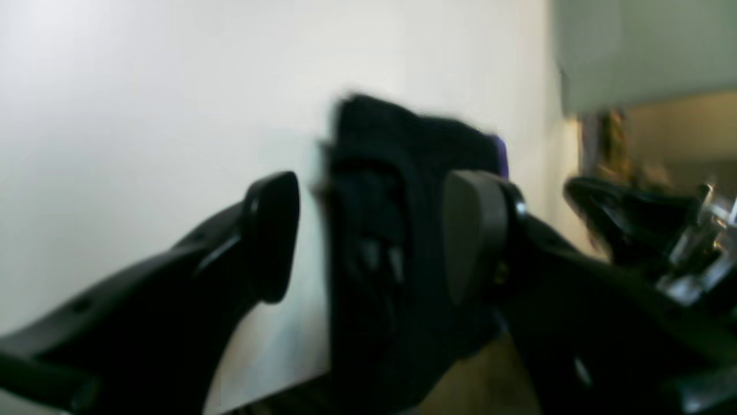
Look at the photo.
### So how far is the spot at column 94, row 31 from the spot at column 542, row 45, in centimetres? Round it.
~52cm

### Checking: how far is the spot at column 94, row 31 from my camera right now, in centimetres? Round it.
~13cm

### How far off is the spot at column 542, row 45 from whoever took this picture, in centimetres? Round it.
~46cm

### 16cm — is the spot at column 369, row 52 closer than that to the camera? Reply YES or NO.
NO

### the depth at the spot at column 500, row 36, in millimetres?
~371mm

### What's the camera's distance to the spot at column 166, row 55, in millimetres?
~146mm

